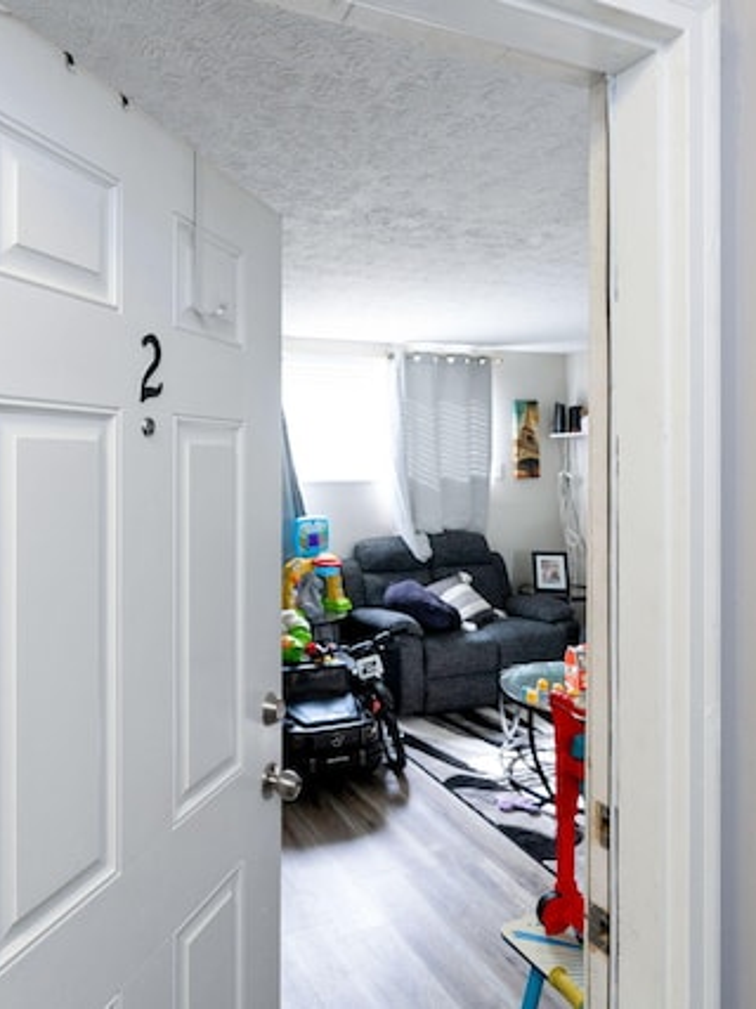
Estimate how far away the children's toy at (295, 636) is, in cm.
357.2
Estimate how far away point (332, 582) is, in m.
4.398
